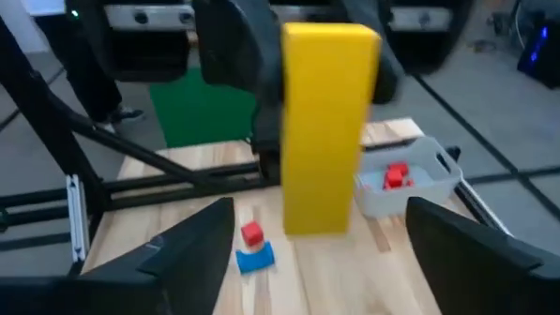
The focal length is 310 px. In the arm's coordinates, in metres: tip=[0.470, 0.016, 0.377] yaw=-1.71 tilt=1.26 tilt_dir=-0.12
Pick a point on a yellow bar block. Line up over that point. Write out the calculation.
Yellow bar block: pixel (324, 127)
Spot straight below the gripper: below the image
Offset right in the image ≈ -0.001 m
Offset up in the image ≈ 0.011 m
Image right, in the arm's axes = (cos(yaw), sin(yaw)) = (cos(-1.71), sin(-1.71)) = (-0.139, -0.990)
Image up, in the arm's axes = (-sin(yaw), cos(yaw)) = (0.990, -0.139)
Move = offset right × image right + offset up × image up = -0.001 × (-0.139, -0.990) + 0.011 × (0.990, -0.139) = (0.011, -0.001) m
Target = tip + move = (0.470, 0.016) + (0.011, -0.001) = (0.481, 0.015) m
Length of the move = √(0.011² + (-0.001)²) = 0.011 m
Lined up before the move (within 0.02 m)? 0.011 < 0.02, so yes
